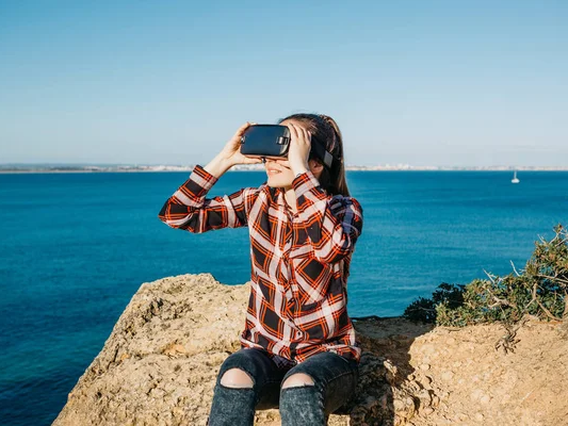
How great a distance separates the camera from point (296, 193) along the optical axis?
2812 mm

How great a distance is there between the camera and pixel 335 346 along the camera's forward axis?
2.89 m

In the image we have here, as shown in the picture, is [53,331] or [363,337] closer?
[363,337]

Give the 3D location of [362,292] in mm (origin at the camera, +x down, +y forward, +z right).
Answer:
(3518, 22698, 3497)

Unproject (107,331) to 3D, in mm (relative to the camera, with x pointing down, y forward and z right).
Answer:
(4202, 18257, -6256)

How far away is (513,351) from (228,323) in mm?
2456

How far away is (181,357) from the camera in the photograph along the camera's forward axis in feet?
14.1

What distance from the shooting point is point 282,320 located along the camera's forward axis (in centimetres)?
293

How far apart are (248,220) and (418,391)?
1921mm

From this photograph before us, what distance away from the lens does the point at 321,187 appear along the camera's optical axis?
2817 millimetres

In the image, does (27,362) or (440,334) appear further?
(27,362)

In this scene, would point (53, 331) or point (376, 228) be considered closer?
point (53, 331)

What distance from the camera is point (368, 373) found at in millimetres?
3690

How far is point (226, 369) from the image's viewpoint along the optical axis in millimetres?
2665

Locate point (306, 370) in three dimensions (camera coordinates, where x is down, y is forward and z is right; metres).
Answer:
(0.79, 2.59, 0.11)

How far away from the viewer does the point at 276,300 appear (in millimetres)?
2958

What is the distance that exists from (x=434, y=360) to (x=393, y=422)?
37.5 inches

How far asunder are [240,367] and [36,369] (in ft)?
47.4

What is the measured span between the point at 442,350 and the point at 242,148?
8.72 feet

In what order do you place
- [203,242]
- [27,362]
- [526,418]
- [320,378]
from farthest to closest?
1. [203,242]
2. [27,362]
3. [526,418]
4. [320,378]

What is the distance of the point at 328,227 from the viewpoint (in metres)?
2.73

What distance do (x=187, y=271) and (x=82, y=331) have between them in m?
11.5

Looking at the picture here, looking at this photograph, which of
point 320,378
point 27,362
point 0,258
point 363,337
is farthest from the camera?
point 0,258
